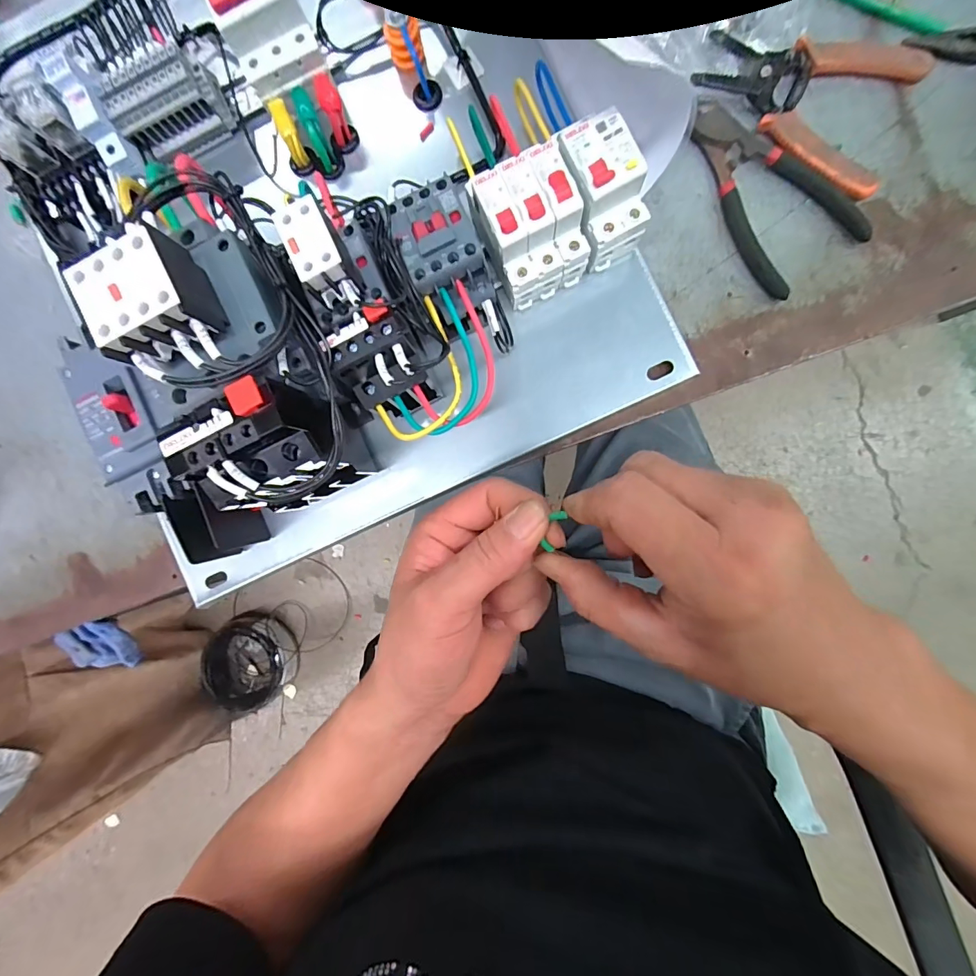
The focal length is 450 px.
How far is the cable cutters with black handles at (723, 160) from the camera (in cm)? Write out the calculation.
Edges: (699, 101), (868, 241)
Real size ≈ 16.2 cm
Size in pixels = √((868 - 699)² + (241 - 101)²) = 219 px
Distance = focal length × real size / size in pixels = 450 × 16.2 / 219 = 33.3 cm
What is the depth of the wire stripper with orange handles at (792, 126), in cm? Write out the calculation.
Edges: (691, 80), (933, 58)
Real size ≈ 17.6 cm
Size in pixels = √((933 - 691)² + (80 - 58)²) = 243 px
Distance = focal length × real size / size in pixels = 450 × 17.6 / 243 = 32.6 cm
